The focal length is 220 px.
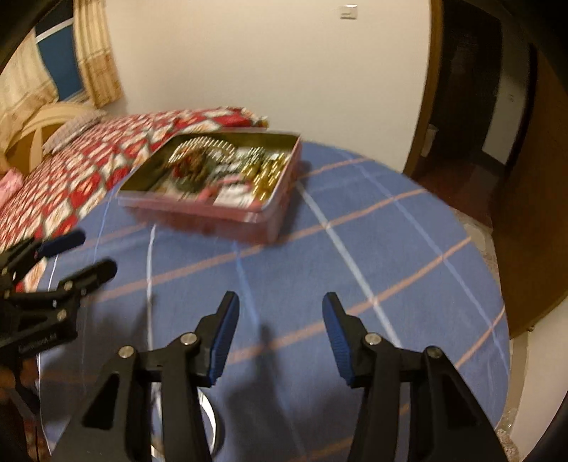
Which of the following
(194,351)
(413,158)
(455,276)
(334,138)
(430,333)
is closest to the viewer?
(194,351)

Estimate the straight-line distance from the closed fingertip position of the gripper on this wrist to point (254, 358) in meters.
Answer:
0.05

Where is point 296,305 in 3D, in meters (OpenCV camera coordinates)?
(0.015, 0.049, 0.163)

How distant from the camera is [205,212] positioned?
18.3cm

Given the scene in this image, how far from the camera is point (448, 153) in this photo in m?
1.62

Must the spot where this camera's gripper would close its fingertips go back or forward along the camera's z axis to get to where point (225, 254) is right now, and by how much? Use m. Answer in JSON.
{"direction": "forward", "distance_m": 0.069}

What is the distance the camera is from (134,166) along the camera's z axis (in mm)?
343

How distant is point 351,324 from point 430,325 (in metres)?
0.11

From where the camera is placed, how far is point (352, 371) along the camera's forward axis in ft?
0.21

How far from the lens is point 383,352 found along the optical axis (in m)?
0.07

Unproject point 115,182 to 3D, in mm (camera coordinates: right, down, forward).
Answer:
(-303, -112, 314)

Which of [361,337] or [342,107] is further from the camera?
[342,107]

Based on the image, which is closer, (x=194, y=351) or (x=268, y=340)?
(x=194, y=351)

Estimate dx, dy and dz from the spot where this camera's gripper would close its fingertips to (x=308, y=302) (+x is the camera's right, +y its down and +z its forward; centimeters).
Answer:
(2.3, 1.0, 3.5)

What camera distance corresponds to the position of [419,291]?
0.509ft

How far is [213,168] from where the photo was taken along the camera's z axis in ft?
0.87

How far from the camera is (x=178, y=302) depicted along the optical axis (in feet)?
0.55

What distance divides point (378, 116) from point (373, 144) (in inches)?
7.50

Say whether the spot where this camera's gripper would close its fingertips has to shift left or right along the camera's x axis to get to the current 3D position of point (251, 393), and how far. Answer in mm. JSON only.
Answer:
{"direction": "left", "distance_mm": 19}

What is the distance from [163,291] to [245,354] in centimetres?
9.5

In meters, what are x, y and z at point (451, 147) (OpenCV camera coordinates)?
(2.040, -1.114, 1.745)

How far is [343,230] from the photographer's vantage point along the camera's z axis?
207 mm

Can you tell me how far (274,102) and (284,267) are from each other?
1459mm

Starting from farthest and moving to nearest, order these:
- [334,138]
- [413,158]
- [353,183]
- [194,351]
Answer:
[334,138] → [413,158] → [353,183] → [194,351]

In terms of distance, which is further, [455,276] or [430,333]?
[455,276]

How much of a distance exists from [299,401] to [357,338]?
7.7 cm

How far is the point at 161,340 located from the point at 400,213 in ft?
0.86
